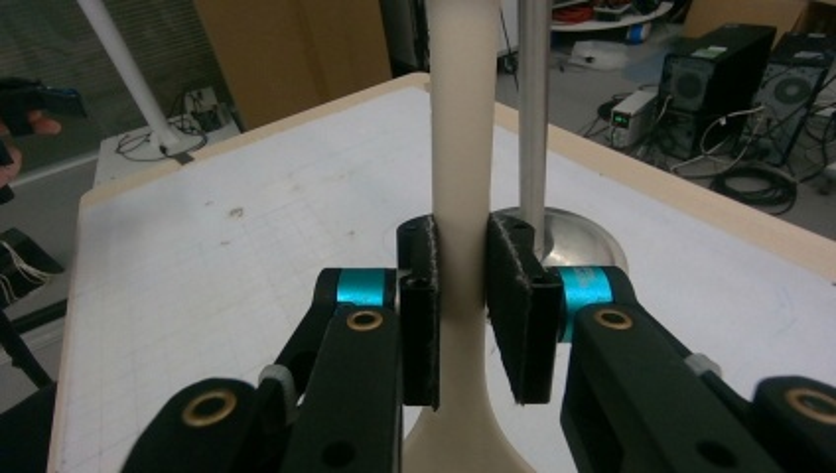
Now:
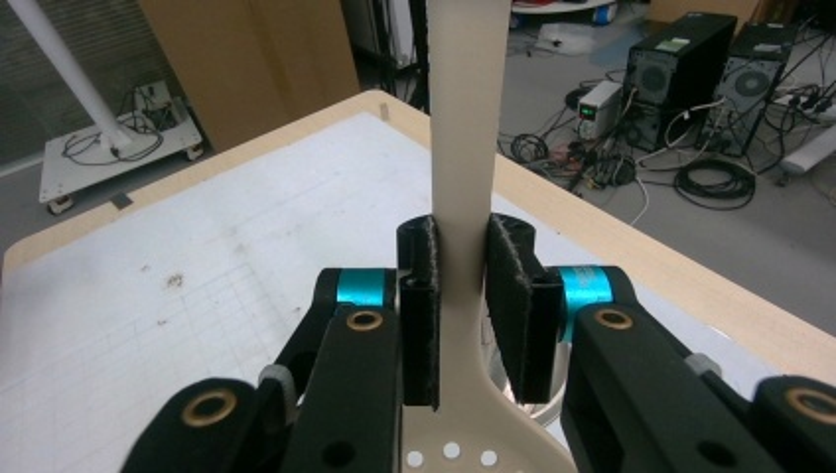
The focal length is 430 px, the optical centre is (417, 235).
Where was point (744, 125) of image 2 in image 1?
[784, 132]
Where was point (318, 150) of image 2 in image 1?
[367, 115]
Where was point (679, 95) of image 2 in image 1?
[715, 101]
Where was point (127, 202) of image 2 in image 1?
[188, 159]
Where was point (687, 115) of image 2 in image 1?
[724, 121]
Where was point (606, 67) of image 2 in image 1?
[639, 82]
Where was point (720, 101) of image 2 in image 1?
[759, 108]
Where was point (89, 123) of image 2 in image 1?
[142, 123]
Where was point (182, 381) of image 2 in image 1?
[245, 285]
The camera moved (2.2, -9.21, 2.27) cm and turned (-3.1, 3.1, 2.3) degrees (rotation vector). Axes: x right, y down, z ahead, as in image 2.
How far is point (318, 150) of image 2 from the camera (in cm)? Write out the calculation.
Same point in image 1: (367, 115)
Lens distortion: small
Without the rotation = (367, 115) rotated by (3.1, -3.1, -2.3) degrees = (337, 91)
Parallax in y = 91 - 150 = -59 px
Pixels from centre = 91 - 235 = -144 px
Depth = (focal length * move down - pixels from centre * move ahead) / parallax = (430 * (-9.21) - (-144) * 2.27) / (-59) = (-3960.3 - (-326.88)) / (-59) = -3633.42 / (-59) = 61.6 cm
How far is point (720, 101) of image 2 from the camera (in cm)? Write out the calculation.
Same point in image 1: (759, 108)
Lens distortion: small
Without the rotation = (759, 108) rotated by (3.1, -3.1, -2.3) degrees = (723, 75)
Parallax in y = 75 - 101 = -26 px
Pixels from centre = 75 - 235 = -160 px
Depth = (focal length * move down - pixels from centre * move ahead) / parallax = (430 * (-9.21) - (-160) * 2.27) / (-26) = (-3960.3 - (-363.2)) / (-26) = -3597.1 / (-26) = 138.3 cm
